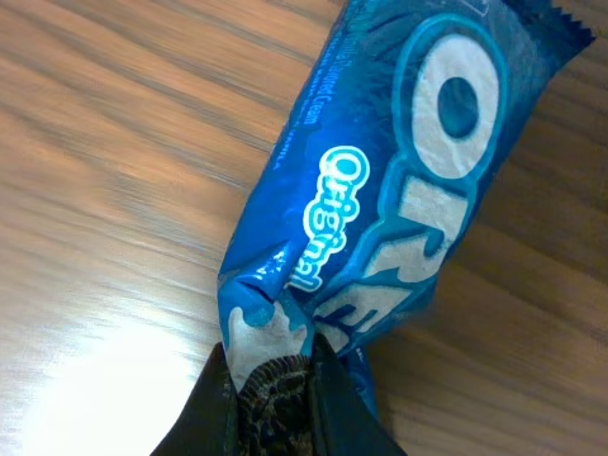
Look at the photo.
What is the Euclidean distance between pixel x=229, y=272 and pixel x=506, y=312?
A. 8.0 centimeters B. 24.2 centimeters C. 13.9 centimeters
A
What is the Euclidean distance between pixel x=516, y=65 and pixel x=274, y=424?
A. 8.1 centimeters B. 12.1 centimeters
A
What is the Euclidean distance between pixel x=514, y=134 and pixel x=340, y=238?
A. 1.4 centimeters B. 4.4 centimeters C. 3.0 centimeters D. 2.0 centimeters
B
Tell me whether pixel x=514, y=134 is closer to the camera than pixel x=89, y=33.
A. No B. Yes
B
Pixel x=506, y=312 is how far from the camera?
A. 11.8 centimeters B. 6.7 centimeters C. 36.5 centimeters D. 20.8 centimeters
A
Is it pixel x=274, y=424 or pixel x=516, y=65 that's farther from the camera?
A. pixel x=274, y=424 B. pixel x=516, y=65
B
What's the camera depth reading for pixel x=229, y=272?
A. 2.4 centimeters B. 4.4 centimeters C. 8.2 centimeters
C
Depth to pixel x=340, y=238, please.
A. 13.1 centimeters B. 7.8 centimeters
B
